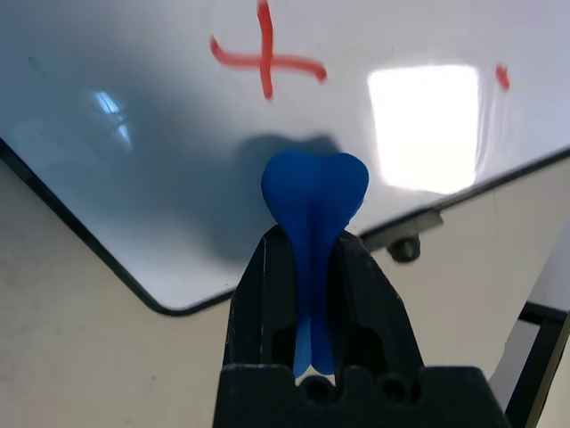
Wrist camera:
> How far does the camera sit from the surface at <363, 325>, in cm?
8
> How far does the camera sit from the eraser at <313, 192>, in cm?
10
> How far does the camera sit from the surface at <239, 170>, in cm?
12
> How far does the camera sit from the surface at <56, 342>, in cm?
12
